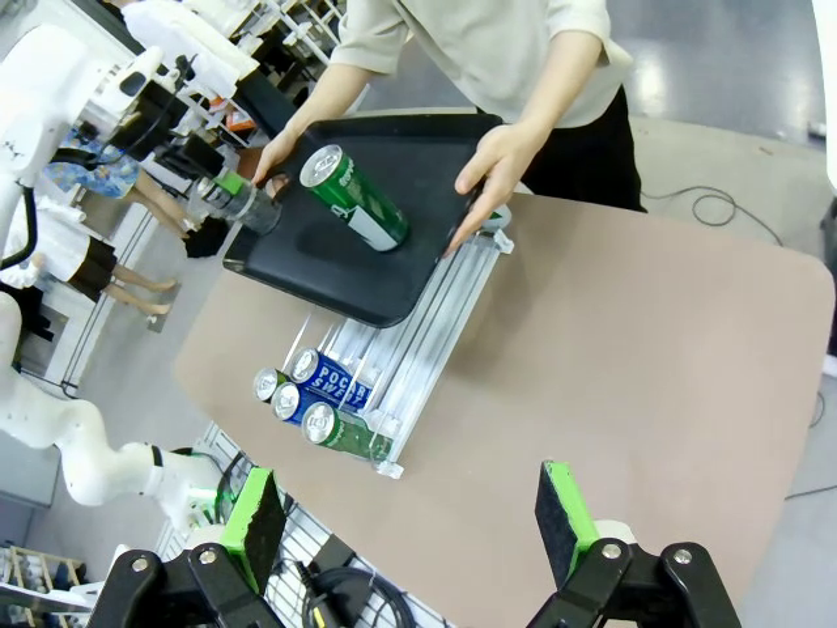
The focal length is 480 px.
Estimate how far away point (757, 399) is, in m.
0.436
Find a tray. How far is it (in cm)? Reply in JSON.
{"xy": [311, 258], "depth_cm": 64.4}
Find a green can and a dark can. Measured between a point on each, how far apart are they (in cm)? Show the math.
Green can: pixel (330, 173), depth ≈ 46.2 cm
Dark can: pixel (315, 372), depth ≈ 60.4 cm
Gap across the image ≈ 21.8 cm
Depth gap = 60.4 - 46.2 = 14.2 cm
Straight-line distance = √(gap across the image² + depth gap²) = √(21.8² + 14.2²) = 26.0 cm
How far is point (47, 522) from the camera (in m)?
3.347
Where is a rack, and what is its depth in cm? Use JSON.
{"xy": [402, 359], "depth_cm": 70.6}
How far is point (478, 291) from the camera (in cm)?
68.5
